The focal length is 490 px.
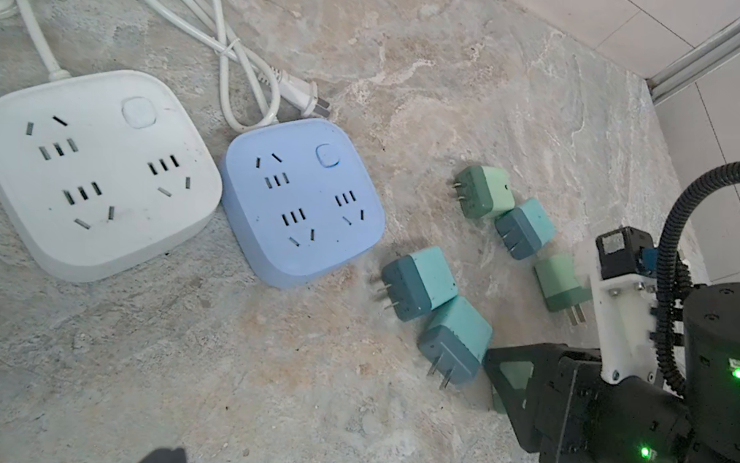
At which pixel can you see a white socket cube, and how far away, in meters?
[98,174], 0.270 meters

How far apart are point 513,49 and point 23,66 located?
0.487 m

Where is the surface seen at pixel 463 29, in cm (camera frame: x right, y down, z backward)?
(10.8, -21.7, -54.1)

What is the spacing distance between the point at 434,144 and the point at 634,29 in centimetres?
47.7

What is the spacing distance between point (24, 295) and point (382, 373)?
8.18 inches

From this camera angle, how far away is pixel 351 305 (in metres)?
0.352

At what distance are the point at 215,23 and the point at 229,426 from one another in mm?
247

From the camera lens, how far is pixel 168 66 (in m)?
0.344

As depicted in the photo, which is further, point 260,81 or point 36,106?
point 260,81

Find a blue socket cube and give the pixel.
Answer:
(302,200)

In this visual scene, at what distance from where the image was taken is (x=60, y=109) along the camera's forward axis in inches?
10.68

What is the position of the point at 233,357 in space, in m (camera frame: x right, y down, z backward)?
(-0.079, 0.068, -0.304)

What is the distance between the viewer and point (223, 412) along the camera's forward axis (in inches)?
11.46

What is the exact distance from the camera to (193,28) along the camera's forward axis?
338mm

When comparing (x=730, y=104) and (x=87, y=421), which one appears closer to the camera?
(x=87, y=421)

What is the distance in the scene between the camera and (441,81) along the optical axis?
1.597 ft

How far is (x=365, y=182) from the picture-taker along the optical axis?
1.168ft

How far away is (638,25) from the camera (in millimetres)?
694

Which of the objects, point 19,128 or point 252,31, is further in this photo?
point 252,31
